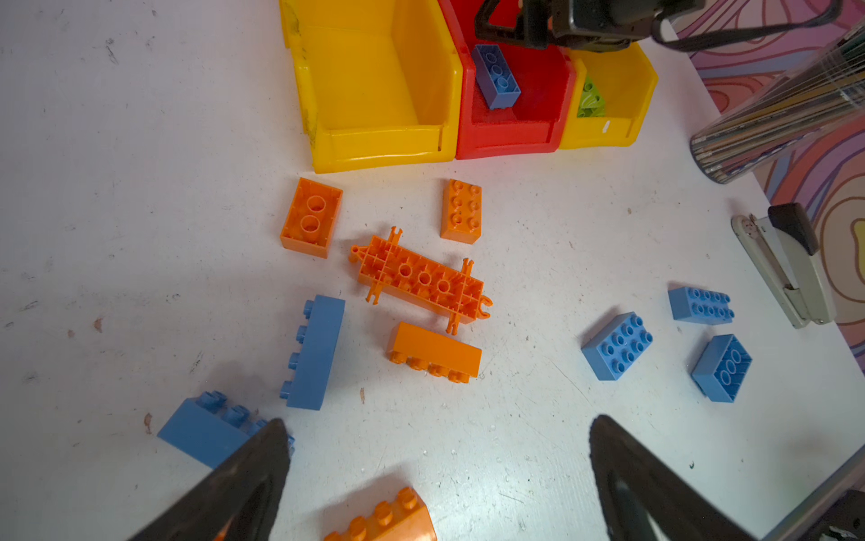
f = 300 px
Input: What is the two-direction offset between the gripper axis and the orange brick at pixel (388, 515)?
1: left: 27 millimeters, then down: 117 millimeters
2: left: 27 millimeters, then up: 117 millimeters
3: right: 27 millimeters, then down: 117 millimeters
4: right: 27 millimeters, then up: 117 millimeters
Output: 1: left: 27 millimeters, then down: 117 millimeters
Input: Is the jagged orange assembly at pixel (422, 278) less than 85 millimeters away from the gripper tips or not?
1: No
2: Yes
Output: 1: No
Input: Which way is the blue brick at pixel (201, 427) from the gripper, left or right?
1: right
2: left
Output: 2: left
